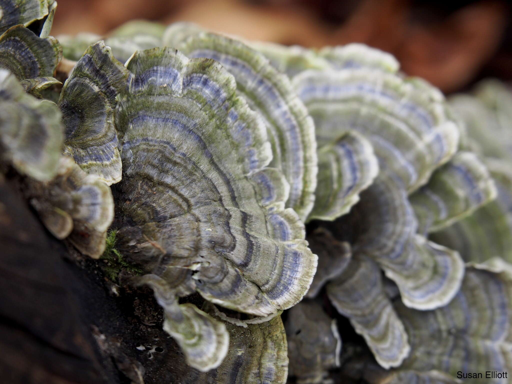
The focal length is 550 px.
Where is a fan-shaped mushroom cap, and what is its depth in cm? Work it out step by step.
Location: (206, 187)
Endpoints: (141, 52), (268, 312)
Apparent size = sqrt((268 - 141)**2 + (312 - 52)**2) = 289 px
Physical size ~ 5.2 cm
Depth = focal length * physical size / apparent size = 550 * 5.2 / 289 = 9.9 cm
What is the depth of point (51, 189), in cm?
8.4
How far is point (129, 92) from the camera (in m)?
0.10
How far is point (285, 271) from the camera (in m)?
0.10
